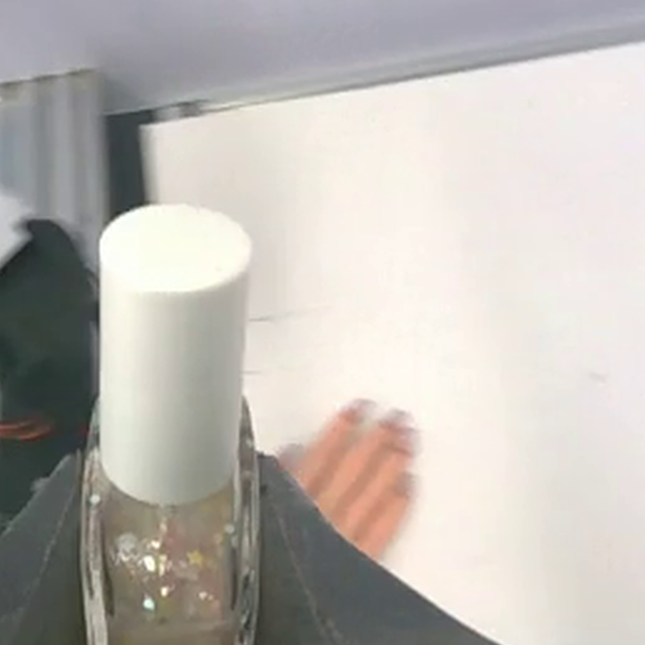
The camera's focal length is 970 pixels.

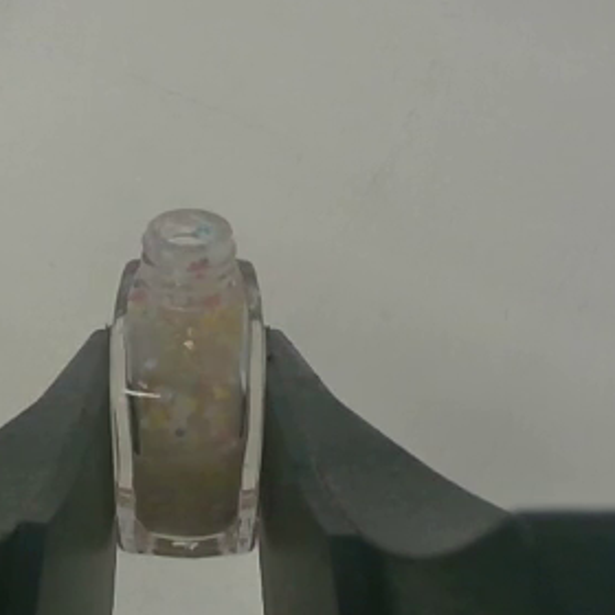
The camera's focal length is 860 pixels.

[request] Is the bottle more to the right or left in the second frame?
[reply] left
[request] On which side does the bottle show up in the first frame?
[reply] left
